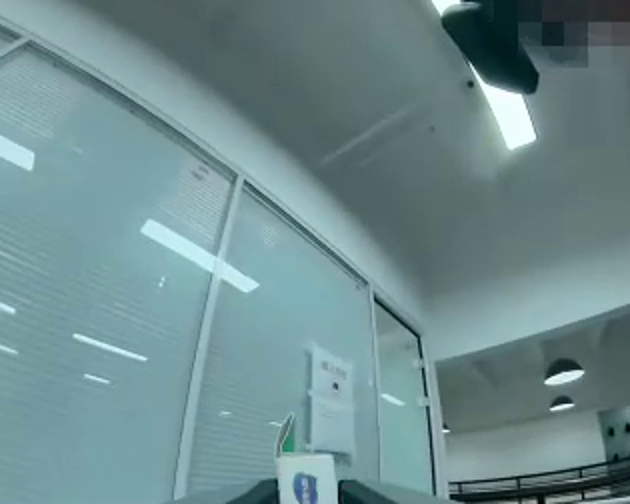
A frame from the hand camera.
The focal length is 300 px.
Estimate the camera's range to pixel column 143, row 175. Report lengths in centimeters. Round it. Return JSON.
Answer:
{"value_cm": 108}
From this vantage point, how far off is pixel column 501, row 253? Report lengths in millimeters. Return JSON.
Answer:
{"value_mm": 3065}
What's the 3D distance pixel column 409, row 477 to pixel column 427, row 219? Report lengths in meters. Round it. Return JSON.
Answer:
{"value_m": 2.72}
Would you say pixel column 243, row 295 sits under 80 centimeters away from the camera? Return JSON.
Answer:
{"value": false}
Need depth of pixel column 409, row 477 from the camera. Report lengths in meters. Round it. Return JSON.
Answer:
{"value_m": 1.63}
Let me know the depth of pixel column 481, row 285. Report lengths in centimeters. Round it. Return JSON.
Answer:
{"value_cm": 301}
